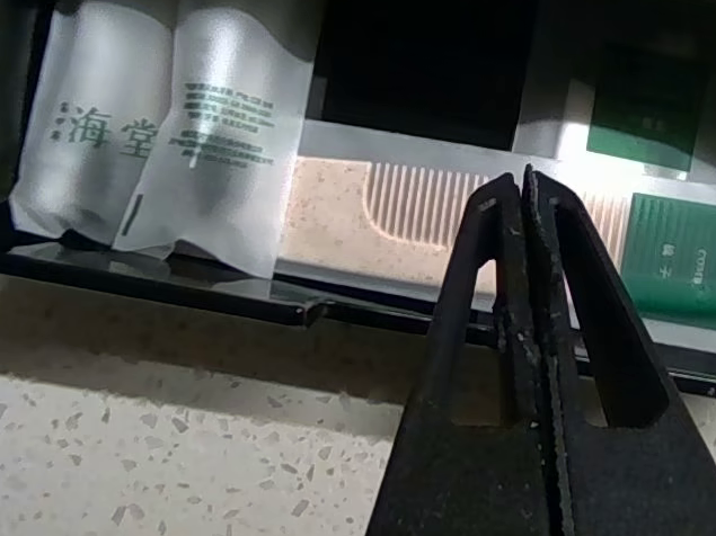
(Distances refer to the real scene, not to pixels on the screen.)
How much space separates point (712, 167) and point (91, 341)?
17.7 centimetres

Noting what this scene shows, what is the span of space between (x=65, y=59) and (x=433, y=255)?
0.324ft

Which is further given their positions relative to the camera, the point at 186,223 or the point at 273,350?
the point at 273,350

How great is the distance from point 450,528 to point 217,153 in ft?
0.40

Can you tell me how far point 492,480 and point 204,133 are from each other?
119 millimetres

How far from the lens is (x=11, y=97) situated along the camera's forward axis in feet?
0.59

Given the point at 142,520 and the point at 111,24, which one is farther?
the point at 142,520

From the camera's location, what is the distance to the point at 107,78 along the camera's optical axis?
0.18m

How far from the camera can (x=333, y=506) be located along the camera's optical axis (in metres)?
0.22

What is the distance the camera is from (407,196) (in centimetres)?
17.9

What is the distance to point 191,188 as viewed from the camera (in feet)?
0.57

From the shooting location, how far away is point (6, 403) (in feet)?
0.73

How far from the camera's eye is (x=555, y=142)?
18.1 centimetres

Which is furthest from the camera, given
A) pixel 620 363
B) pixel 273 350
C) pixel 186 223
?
pixel 273 350

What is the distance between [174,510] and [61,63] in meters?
0.13

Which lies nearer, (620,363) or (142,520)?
(620,363)

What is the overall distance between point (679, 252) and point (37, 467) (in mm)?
185

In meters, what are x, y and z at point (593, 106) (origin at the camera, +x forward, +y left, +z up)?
(0.180, -0.060, 0.041)

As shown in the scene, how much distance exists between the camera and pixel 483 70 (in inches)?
7.11

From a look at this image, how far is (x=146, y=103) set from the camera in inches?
7.10

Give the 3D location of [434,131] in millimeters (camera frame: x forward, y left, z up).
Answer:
(182, -19, 34)

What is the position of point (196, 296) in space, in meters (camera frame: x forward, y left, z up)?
(0.160, 0.033, -0.006)

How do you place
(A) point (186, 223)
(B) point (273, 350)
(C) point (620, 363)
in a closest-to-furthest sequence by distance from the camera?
(C) point (620, 363) < (A) point (186, 223) < (B) point (273, 350)
